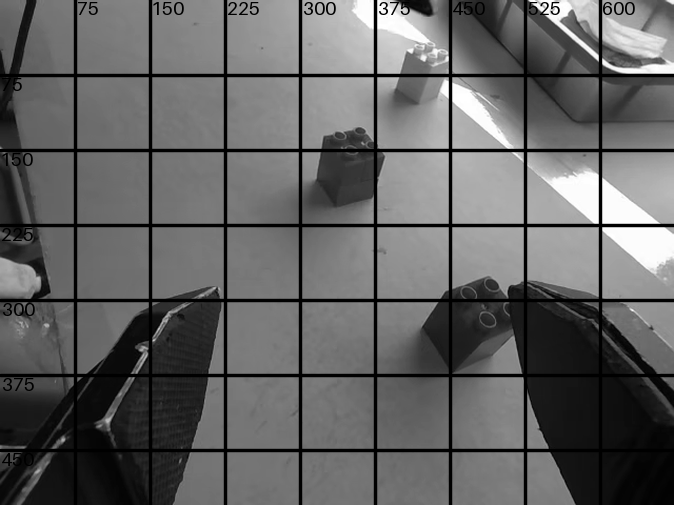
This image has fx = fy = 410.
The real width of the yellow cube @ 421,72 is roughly 4 cm.
